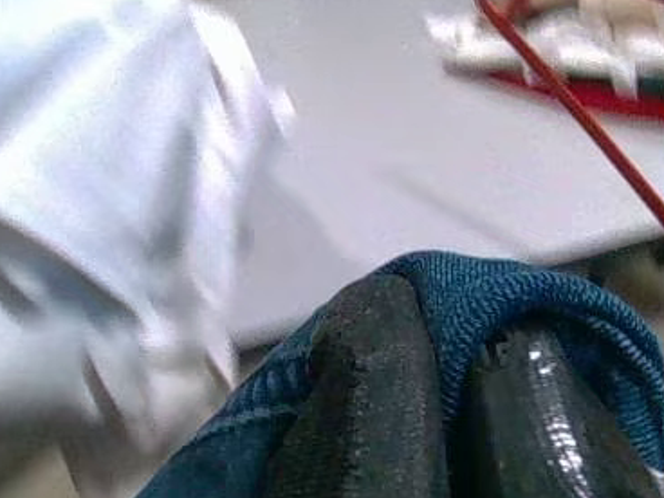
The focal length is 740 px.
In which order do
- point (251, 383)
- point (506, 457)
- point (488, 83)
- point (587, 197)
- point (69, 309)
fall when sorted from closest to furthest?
point (506, 457)
point (251, 383)
point (69, 309)
point (587, 197)
point (488, 83)

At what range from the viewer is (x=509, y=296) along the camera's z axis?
7.8 centimetres

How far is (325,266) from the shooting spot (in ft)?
1.23

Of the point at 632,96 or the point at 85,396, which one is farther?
the point at 632,96

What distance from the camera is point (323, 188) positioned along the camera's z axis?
0.45m

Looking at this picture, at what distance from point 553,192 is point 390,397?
39.3cm

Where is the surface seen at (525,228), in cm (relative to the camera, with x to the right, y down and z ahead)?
(10.7, -1.1, 39.8)

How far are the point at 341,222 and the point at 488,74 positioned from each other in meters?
0.29

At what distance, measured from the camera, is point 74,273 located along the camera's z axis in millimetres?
193

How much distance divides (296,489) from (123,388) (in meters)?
0.15

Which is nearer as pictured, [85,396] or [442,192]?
[85,396]

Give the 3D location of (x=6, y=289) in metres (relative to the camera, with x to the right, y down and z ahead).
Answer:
(-0.083, 0.011, 0.193)

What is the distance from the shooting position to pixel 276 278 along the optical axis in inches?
14.39

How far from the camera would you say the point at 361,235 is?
400 millimetres

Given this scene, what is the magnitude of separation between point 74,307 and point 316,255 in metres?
0.20

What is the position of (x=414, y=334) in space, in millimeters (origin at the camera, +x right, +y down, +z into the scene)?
(9, 9, 77)

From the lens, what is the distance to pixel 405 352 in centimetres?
7.4

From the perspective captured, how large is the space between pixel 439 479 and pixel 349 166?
42.3 centimetres

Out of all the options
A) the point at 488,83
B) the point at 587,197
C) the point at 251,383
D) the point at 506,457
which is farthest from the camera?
the point at 488,83

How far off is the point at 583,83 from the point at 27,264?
0.49 m

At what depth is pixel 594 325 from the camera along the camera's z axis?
0.08 meters

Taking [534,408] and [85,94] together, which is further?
[85,94]

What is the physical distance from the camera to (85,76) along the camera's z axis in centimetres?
21.4
